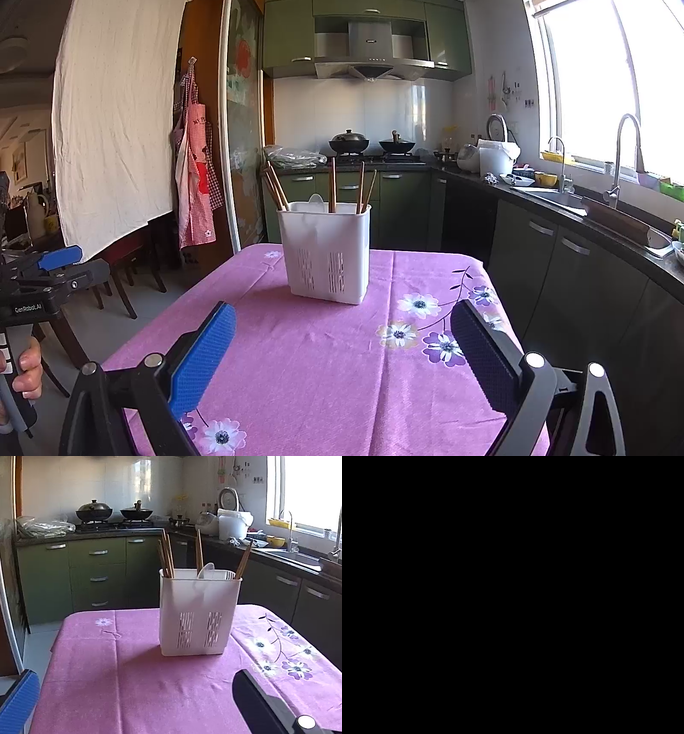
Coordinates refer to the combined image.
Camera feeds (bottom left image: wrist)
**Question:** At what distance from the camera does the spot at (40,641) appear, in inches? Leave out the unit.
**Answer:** 64.4

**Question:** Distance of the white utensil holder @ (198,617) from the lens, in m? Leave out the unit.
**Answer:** 0.422

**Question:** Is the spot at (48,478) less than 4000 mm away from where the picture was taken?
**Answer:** Yes.

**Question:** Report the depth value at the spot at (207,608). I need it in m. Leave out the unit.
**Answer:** 0.418

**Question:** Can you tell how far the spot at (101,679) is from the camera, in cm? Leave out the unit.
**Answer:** 36.8

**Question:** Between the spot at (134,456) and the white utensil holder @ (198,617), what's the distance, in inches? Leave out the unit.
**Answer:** 91.3

